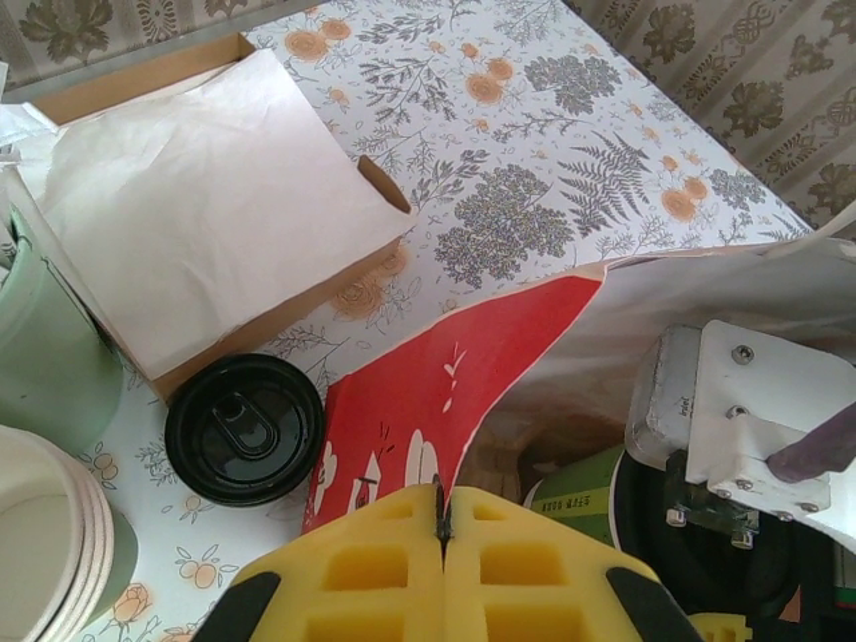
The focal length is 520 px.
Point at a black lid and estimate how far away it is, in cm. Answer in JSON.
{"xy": [245, 421], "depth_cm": 32.4}
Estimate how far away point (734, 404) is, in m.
0.14
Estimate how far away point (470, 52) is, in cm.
56.0
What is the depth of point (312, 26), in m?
0.51
